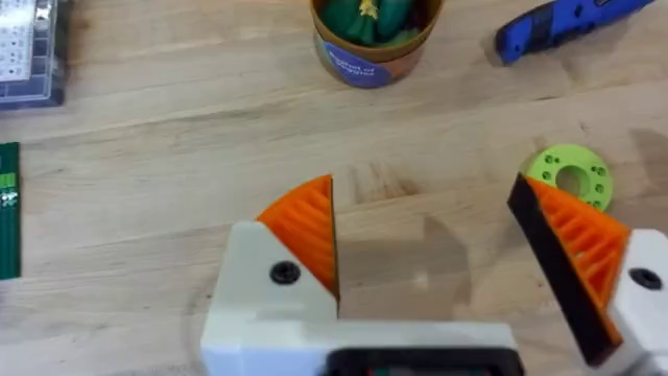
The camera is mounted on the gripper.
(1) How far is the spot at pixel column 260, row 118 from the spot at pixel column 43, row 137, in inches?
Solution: The spot at pixel column 260, row 118 and the spot at pixel column 43, row 137 are 10.1in apart.
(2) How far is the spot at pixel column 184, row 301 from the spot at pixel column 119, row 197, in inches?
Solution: The spot at pixel column 184, row 301 and the spot at pixel column 119, row 197 are 5.6in apart.
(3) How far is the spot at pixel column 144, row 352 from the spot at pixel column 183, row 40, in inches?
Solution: The spot at pixel column 144, row 352 and the spot at pixel column 183, row 40 are 14.6in apart.
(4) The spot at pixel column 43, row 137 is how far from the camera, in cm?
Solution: The spot at pixel column 43, row 137 appears at a camera distance of 44.8cm.
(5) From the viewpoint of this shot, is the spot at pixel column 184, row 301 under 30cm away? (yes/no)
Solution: no
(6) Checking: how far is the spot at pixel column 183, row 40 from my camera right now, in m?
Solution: The depth of the spot at pixel column 183, row 40 is 0.462m.
